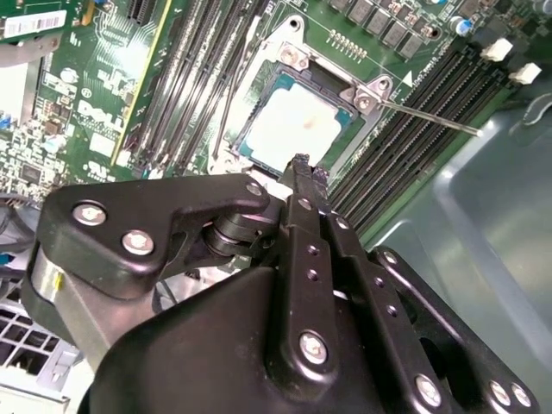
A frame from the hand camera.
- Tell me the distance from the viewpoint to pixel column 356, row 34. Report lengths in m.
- approximately 0.169 metres
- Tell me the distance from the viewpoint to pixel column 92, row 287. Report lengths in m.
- approximately 0.068 metres
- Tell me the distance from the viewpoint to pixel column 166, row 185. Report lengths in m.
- approximately 0.092 metres
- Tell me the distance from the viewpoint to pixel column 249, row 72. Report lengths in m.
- approximately 0.180 metres
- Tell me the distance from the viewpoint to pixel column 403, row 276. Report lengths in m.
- approximately 0.108 metres
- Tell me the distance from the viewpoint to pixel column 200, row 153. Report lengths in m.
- approximately 0.208 metres
